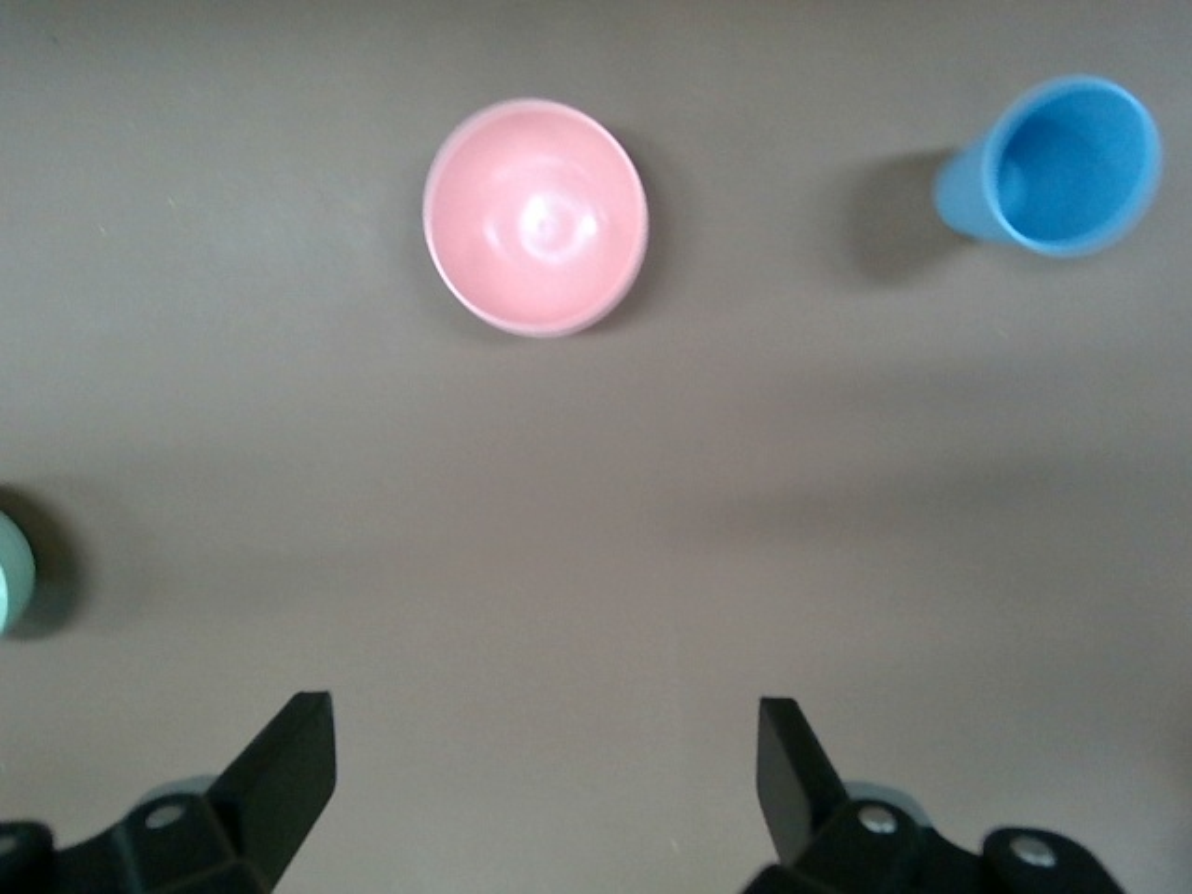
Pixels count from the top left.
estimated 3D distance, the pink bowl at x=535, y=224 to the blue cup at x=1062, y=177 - 12.7 inches
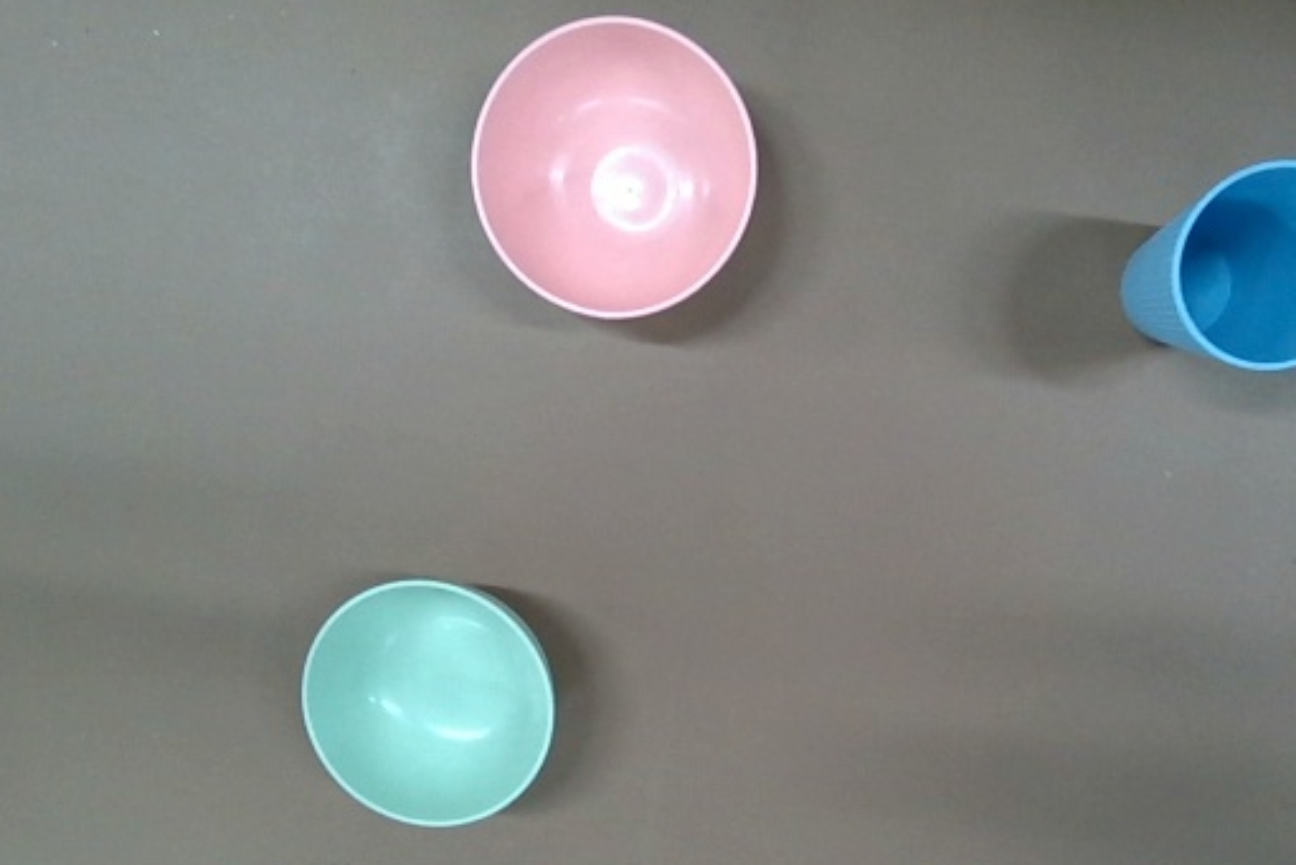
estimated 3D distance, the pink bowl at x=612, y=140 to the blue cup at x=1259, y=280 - 12.8 inches
